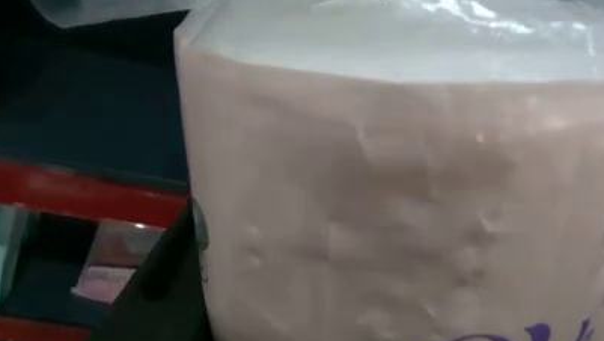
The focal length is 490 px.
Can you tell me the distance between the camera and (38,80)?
0.451 m

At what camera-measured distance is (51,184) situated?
39.9 centimetres

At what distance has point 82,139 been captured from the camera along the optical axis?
1.379 ft

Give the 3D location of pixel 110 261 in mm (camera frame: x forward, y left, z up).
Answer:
(730, 267, -129)

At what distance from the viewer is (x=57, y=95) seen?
444 millimetres

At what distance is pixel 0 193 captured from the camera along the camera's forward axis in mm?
398

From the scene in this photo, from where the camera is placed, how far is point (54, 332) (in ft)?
2.421

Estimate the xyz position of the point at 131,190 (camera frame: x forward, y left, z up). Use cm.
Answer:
(40.3, 13.1, -1.6)

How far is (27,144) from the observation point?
41.3 cm

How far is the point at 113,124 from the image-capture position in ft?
1.416

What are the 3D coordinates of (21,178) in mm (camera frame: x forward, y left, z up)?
(399, 211, -6)

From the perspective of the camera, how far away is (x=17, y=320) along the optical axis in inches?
29.22
